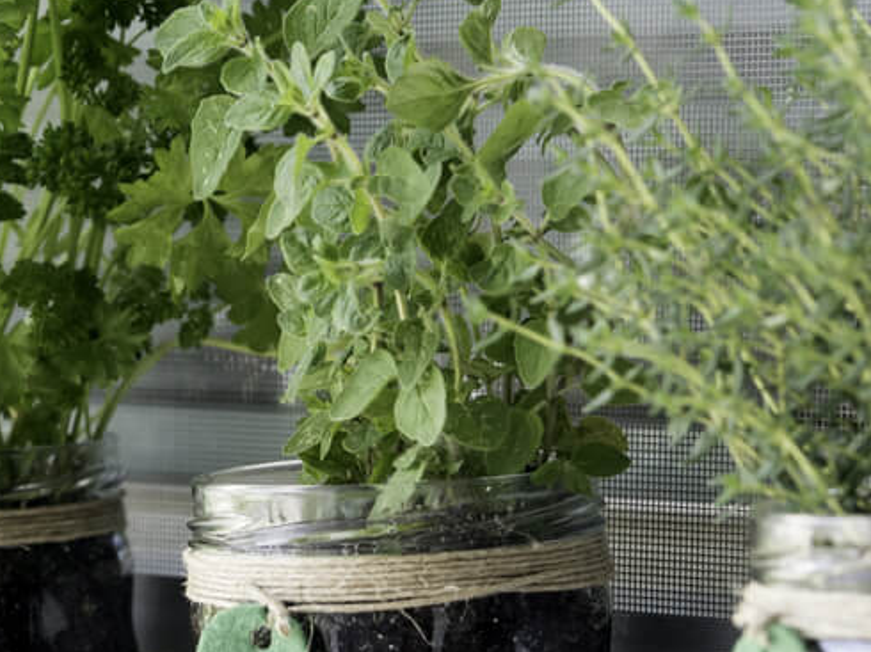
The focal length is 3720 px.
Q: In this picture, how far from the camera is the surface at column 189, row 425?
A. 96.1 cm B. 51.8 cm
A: A
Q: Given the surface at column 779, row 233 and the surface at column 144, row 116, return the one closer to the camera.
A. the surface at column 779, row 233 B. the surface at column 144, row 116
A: A
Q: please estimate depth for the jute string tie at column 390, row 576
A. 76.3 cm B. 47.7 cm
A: A
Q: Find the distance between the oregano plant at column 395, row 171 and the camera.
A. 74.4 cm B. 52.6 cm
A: A
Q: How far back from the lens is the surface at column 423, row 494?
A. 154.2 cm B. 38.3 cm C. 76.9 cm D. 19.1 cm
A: C
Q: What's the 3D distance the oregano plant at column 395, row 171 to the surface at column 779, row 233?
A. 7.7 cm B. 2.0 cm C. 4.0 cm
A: A
